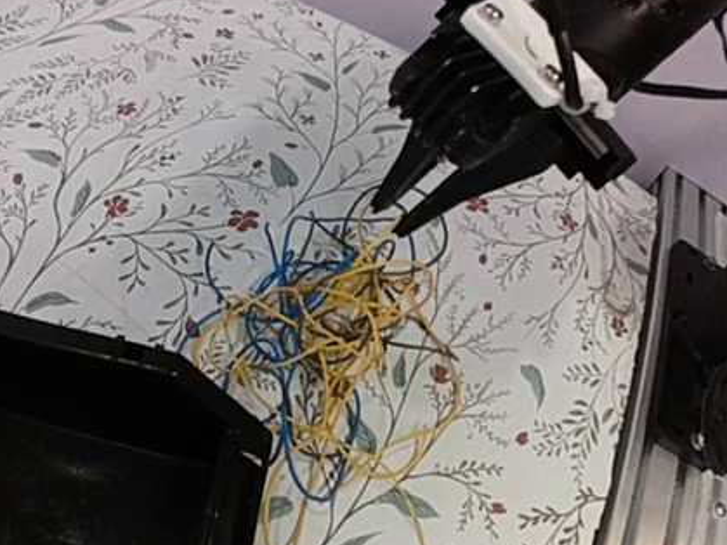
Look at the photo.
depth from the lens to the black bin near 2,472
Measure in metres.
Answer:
0.213 metres
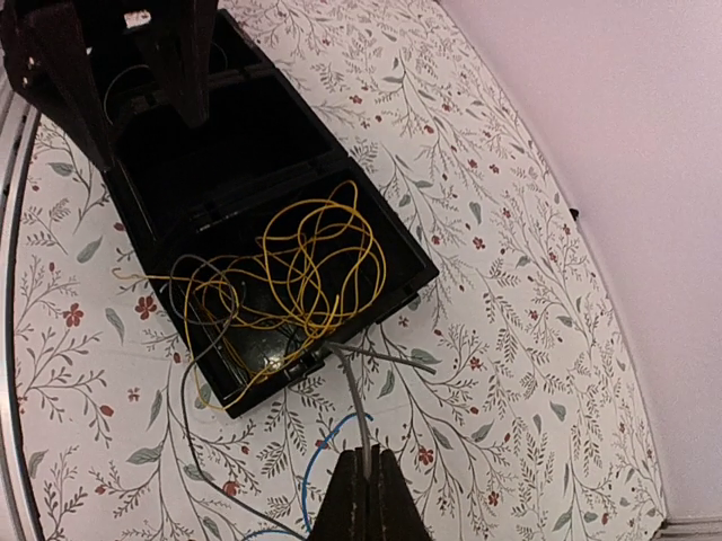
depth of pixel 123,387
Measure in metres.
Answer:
0.239 metres
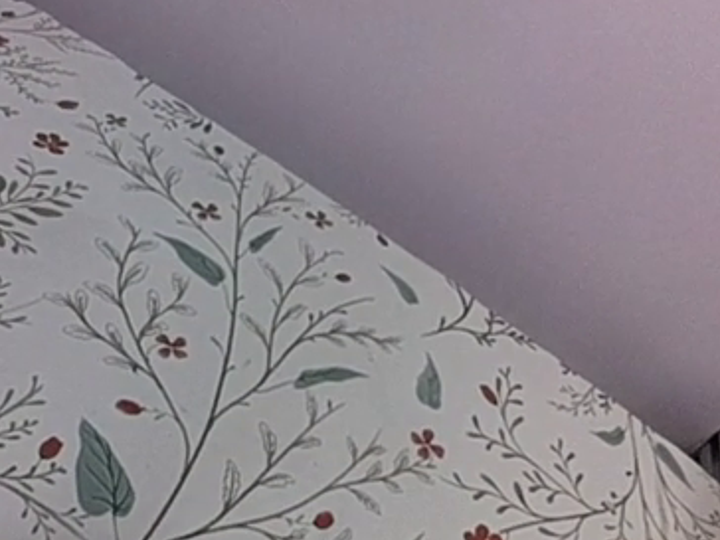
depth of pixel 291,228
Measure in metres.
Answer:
0.319 metres
